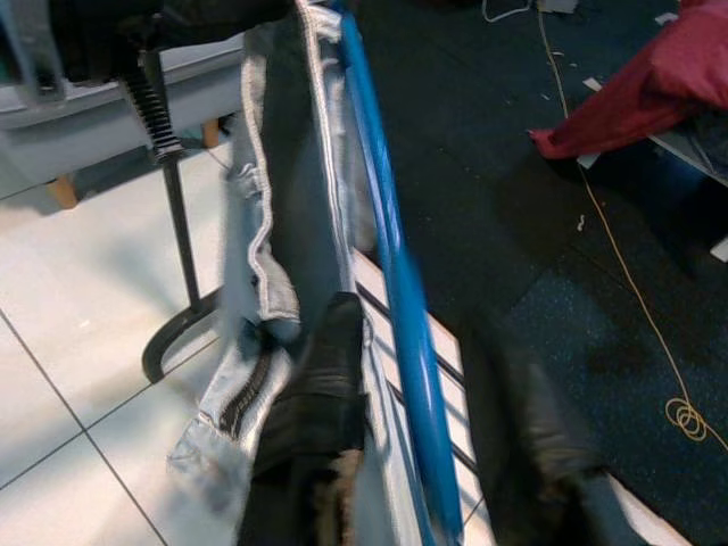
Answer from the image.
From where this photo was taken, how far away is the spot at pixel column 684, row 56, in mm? 998 millimetres
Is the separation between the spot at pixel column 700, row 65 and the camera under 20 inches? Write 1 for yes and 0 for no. 0
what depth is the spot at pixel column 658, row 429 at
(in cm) 94 centimetres
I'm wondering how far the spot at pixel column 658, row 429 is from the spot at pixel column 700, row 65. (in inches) 30 inches
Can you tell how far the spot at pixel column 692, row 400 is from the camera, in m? 0.99 metres
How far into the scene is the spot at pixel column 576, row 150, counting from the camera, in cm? 126 centimetres
